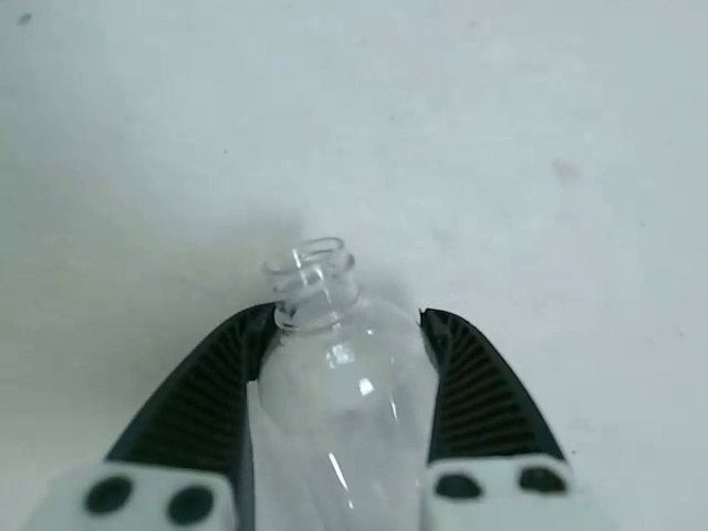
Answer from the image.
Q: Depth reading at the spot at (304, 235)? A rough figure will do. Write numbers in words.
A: Thirteen centimetres
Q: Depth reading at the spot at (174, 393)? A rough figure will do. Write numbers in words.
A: Ten centimetres
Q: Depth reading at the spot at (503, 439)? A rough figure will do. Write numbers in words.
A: Nine centimetres
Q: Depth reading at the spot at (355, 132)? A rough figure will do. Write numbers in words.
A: Twelve centimetres
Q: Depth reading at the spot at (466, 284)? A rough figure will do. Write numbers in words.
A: Fourteen centimetres
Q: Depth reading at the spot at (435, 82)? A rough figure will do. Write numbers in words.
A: Twelve centimetres
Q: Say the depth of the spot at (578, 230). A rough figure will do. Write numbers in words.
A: Fourteen centimetres
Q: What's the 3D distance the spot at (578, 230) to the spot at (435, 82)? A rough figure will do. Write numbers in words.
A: Six centimetres
